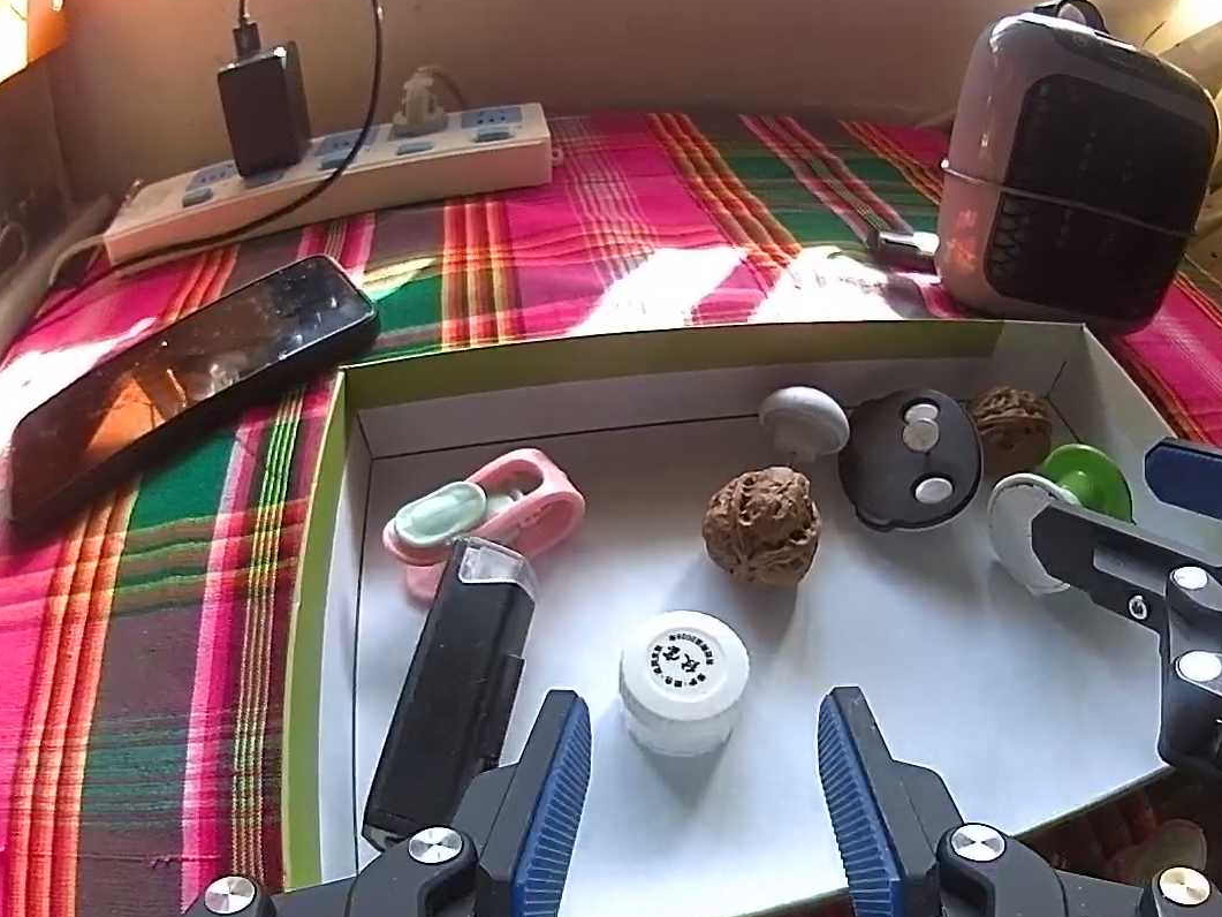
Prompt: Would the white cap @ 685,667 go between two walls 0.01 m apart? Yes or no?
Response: No

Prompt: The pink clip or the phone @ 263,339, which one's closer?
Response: pink clip

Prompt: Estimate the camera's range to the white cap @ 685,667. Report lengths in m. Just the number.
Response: 0.144

